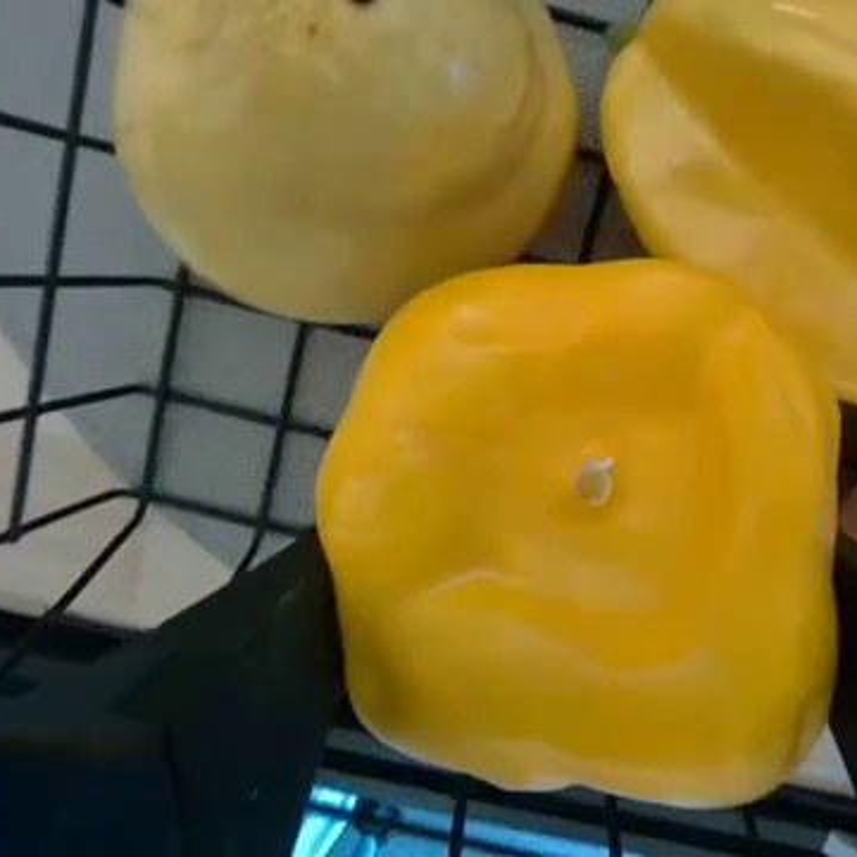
Question: What's the straight distance from the yellow pepper @ [577, 503] over to the yellow mango @ [343, 129], in centimeters? Format: JSON
Answer: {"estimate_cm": 5.6}

Question: Please work out how wide the yellow pepper @ [577, 503] is. In centimeters, please. Format: JSON
Answer: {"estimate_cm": 6.0}

Question: Could you estimate how far the yellow pepper @ [577, 503] is from the camera, in centimeters? Format: JSON
Answer: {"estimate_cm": 9.1}

